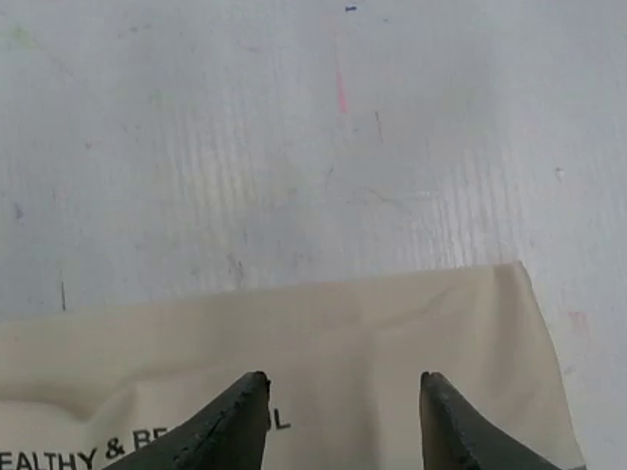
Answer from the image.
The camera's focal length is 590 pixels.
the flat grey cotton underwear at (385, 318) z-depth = 20 cm
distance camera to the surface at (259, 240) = 20 cm
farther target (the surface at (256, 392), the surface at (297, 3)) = The surface at (297, 3)
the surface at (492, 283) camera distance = 20 cm
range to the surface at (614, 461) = 18 cm
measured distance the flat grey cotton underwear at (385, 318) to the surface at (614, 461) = 9 cm
